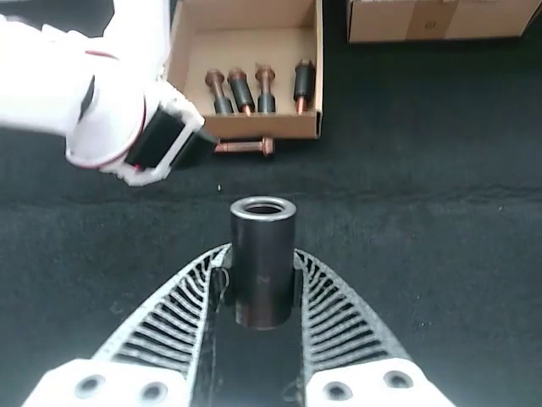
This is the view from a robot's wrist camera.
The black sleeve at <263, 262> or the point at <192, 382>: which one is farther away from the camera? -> The black sleeve at <263, 262>
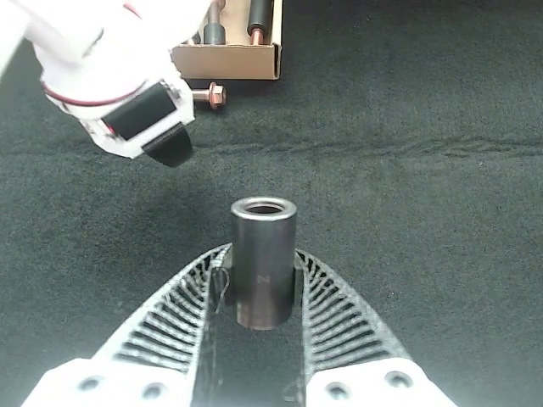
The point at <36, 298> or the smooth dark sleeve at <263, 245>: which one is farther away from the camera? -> The point at <36, 298>
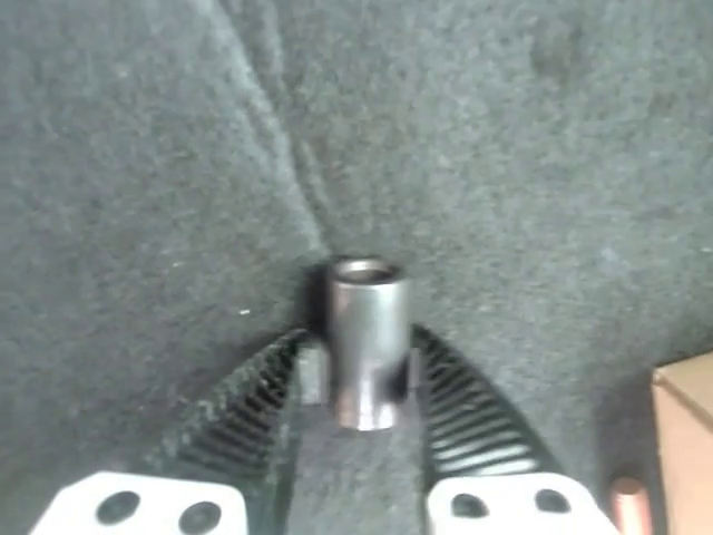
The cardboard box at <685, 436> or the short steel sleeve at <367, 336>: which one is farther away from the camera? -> The cardboard box
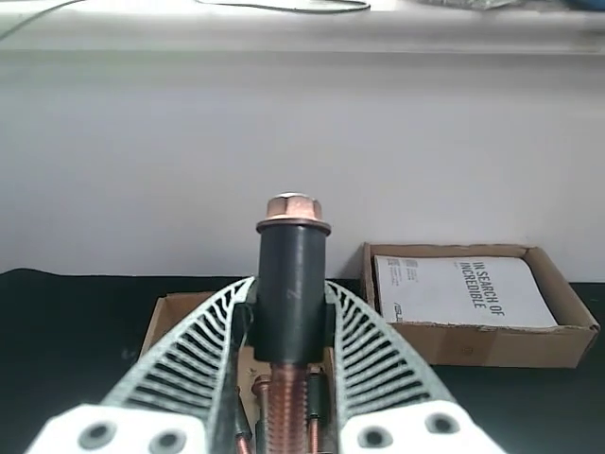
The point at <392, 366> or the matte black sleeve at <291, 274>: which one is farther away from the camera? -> The matte black sleeve at <291, 274>
